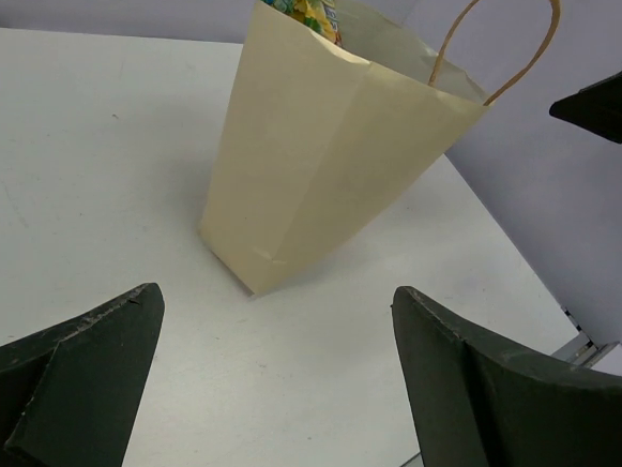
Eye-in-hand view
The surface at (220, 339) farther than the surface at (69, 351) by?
13.9 inches
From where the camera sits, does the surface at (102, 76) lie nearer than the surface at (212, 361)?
No
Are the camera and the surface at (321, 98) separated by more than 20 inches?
No
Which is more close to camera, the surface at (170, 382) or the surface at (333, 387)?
The surface at (170, 382)
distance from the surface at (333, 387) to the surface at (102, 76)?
20.2 inches
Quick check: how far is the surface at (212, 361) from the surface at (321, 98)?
10.9 inches
